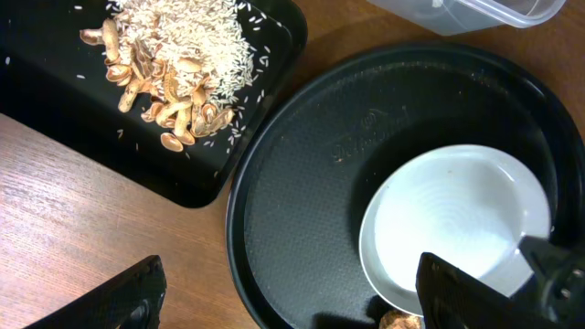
How much lateral travel brings the tool tip in line with the white plate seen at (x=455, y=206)?
(A) 169 millimeters left (B) 169 millimeters right
Answer: (B) 169 millimeters right
Project the fingertip-to-white plate vector onto the approach axis: how long is it?
(A) 98 millimeters (B) 187 millimeters
Answer: (B) 187 millimeters
